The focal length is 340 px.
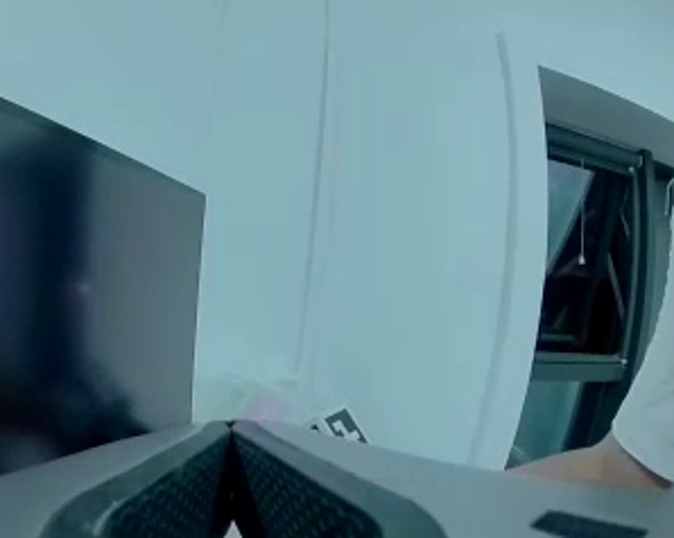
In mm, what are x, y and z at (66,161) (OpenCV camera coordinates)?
(-153, -64, 152)

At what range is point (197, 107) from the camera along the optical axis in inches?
32.15

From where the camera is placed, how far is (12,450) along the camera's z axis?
12.0 cm

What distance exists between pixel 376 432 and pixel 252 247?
58.7 cm

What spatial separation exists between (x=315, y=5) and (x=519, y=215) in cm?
80.1

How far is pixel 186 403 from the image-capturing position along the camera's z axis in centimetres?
35.2

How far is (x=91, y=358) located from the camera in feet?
0.620

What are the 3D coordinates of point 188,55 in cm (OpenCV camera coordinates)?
(-38.8, -61.9, 80.9)

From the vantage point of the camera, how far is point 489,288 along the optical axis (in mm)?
916

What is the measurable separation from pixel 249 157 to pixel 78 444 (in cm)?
78.6

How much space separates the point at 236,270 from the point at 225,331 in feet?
0.531

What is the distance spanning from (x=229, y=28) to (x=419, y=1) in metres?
0.574

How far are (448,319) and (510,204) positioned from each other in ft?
1.094

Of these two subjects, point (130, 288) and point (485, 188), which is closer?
point (130, 288)

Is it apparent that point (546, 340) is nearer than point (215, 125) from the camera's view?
No

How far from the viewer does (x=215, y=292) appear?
2.724 feet

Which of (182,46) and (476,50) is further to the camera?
(476,50)

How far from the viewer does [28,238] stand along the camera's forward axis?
0.427 ft

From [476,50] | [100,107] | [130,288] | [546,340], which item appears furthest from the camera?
[546,340]

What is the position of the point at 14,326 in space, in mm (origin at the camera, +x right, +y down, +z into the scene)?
(-162, 33, 124)

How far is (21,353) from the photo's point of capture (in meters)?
0.129

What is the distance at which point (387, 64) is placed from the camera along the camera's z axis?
0.883 meters

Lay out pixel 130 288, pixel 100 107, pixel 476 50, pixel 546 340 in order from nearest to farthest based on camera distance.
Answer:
pixel 130 288, pixel 100 107, pixel 476 50, pixel 546 340
